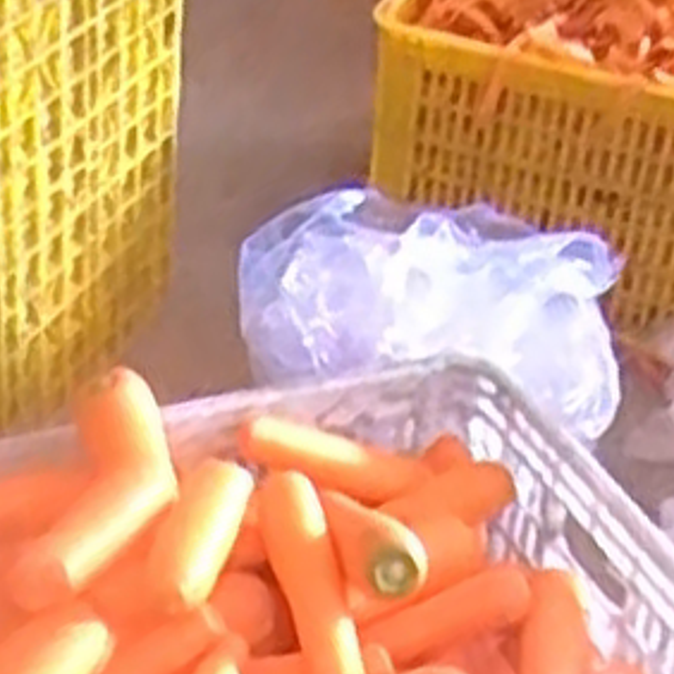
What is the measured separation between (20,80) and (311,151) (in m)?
0.726

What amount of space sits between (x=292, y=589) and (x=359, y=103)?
1135mm

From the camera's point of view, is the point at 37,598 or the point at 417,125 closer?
the point at 37,598

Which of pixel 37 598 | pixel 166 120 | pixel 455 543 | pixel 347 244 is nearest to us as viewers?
pixel 37 598

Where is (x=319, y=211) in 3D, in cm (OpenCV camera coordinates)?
(-1.5, -10.1, 126.3)

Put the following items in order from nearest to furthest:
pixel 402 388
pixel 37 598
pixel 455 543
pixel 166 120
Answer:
pixel 37 598 → pixel 455 543 → pixel 402 388 → pixel 166 120

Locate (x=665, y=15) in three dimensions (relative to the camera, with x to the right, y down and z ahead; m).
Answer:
(0.341, -0.333, 1.635)

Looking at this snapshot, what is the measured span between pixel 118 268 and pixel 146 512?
61.4 cm

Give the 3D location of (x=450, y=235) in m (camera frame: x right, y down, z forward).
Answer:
(0.090, -0.080, 1.238)

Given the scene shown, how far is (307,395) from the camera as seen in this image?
1091mm

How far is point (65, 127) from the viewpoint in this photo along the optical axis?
1341mm

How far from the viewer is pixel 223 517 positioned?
3.192ft

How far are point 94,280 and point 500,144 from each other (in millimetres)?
458

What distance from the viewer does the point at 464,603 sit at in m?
0.985

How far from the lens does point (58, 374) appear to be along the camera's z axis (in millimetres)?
1485

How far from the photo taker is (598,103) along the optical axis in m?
1.598

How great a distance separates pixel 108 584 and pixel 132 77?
0.649m

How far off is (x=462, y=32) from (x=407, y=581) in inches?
34.04

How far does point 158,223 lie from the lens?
1.590m

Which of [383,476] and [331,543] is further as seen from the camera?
[383,476]

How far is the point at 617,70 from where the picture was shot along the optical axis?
1.603 m

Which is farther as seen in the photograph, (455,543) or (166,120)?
(166,120)

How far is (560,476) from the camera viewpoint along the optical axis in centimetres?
107.8
